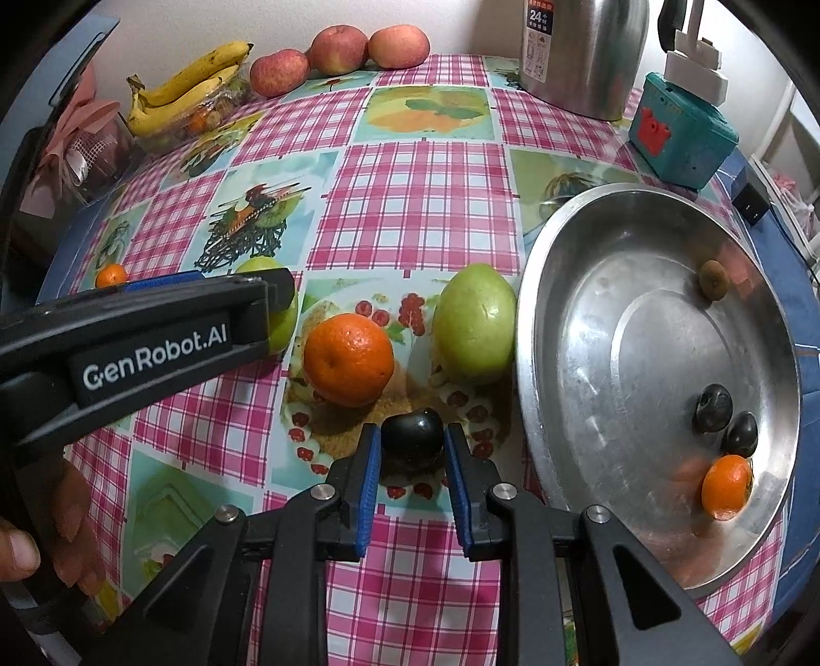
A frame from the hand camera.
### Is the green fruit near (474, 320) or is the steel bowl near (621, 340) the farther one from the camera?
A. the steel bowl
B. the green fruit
A

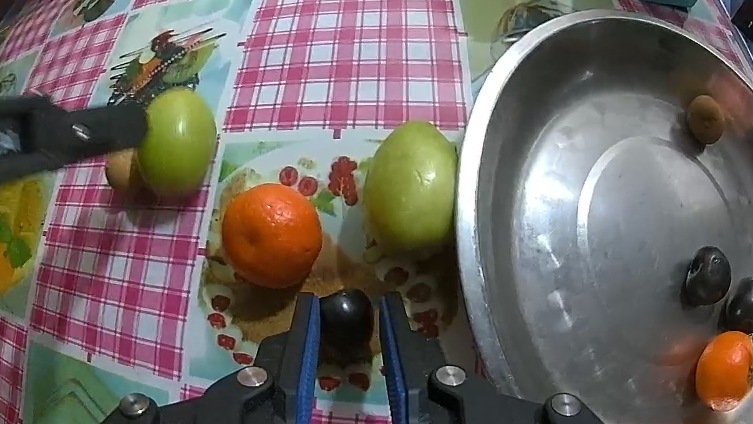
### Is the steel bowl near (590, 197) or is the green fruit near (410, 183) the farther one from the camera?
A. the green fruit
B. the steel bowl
B

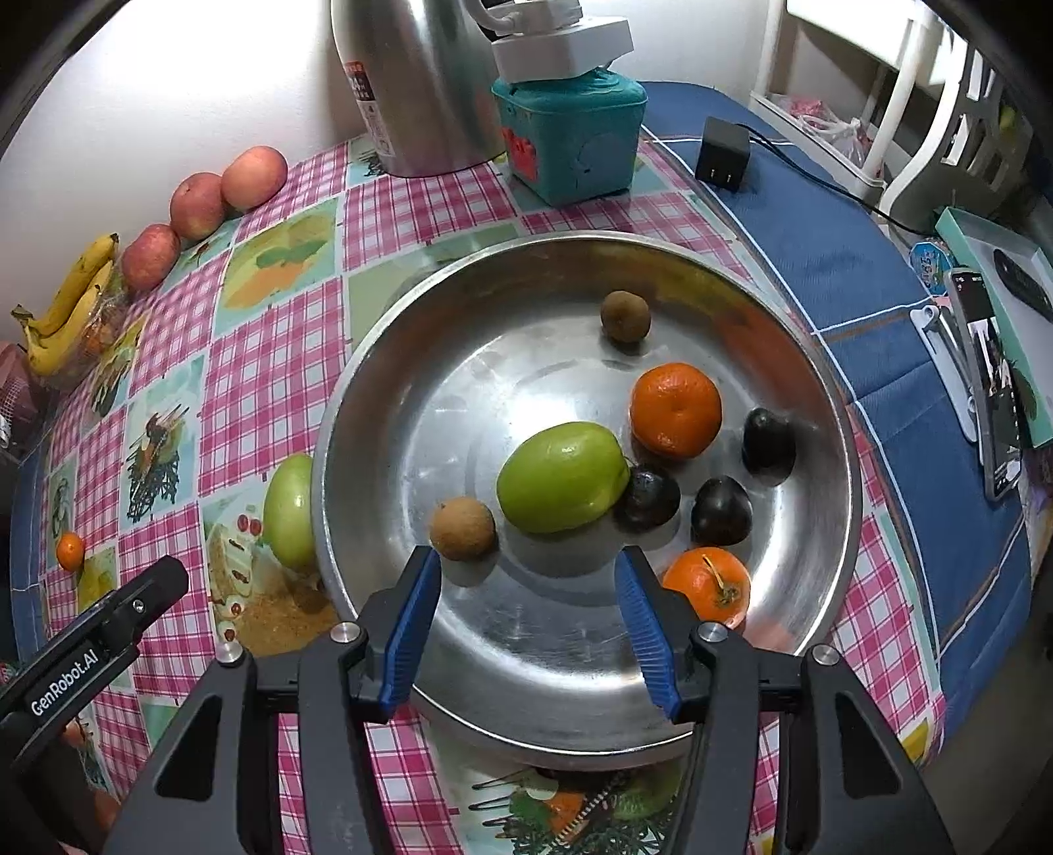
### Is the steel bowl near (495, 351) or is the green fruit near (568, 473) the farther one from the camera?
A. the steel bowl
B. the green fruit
A

